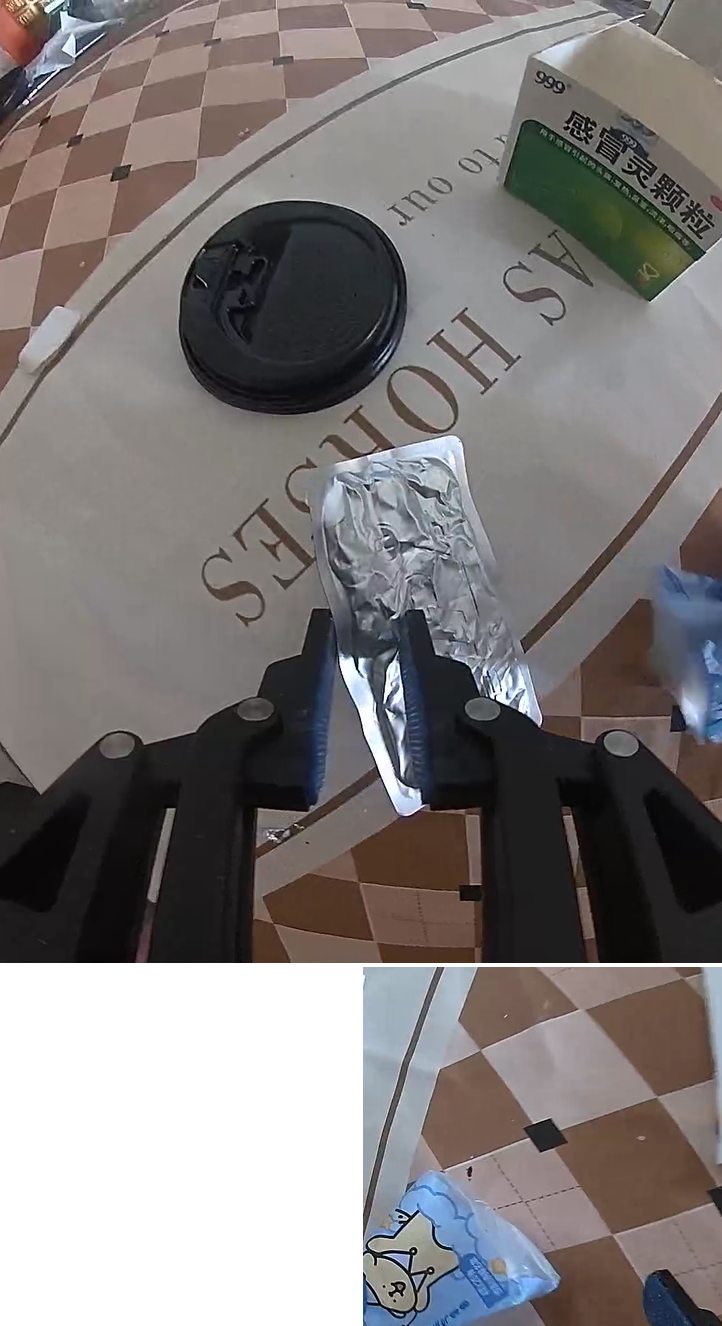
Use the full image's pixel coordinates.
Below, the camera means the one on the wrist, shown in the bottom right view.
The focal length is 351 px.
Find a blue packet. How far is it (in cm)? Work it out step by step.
Pixel: (445, 1272)
Endpoints: (398, 1204), (470, 1324)
Apparent span = √((470 - 398)² + (1324 - 1204)²) = 140 px
Actual span ≈ 5.4 cm
Distance = focal length · actual span / apparent span = 351 · 5.4 / 140 = 13.5 cm
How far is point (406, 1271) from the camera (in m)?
0.127
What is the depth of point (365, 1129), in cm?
18.6
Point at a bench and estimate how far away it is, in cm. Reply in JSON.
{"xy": [620, 1073], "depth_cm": 13.9}
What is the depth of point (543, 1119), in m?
0.151
